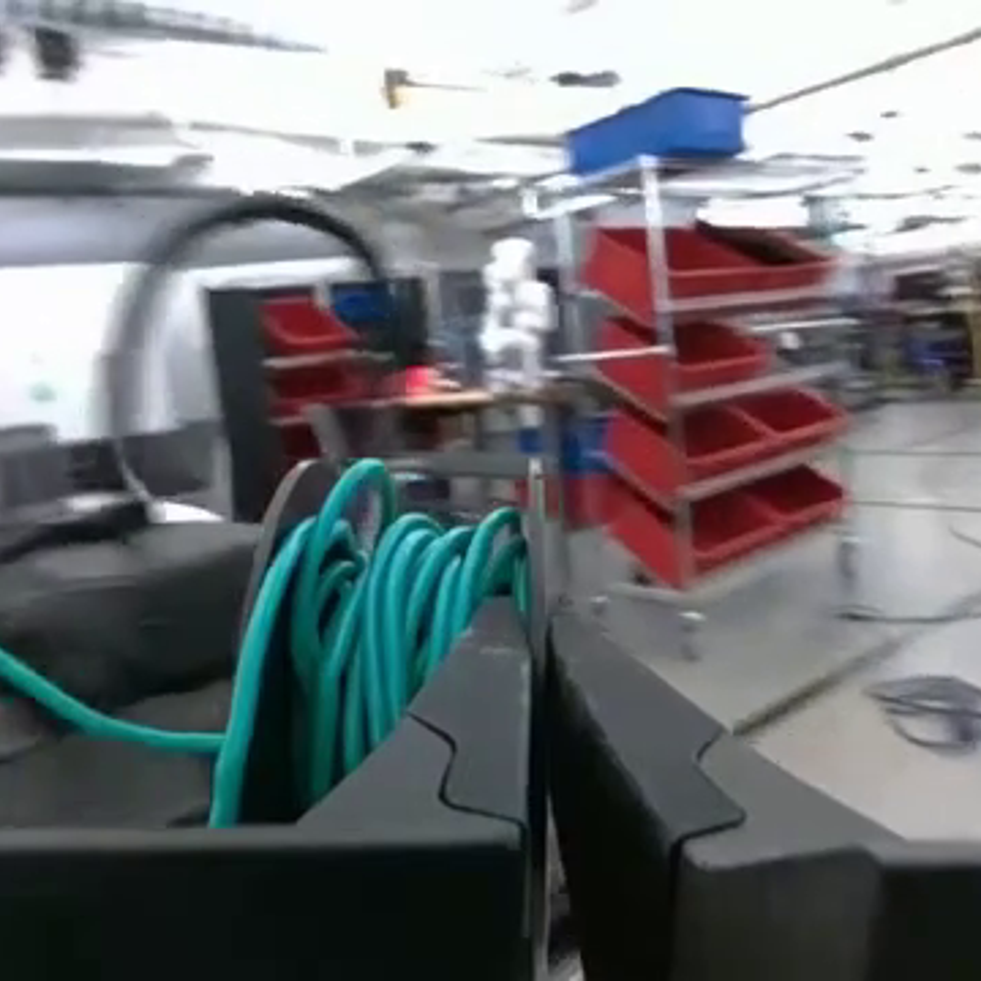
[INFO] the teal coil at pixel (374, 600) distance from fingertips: 2.1 cm
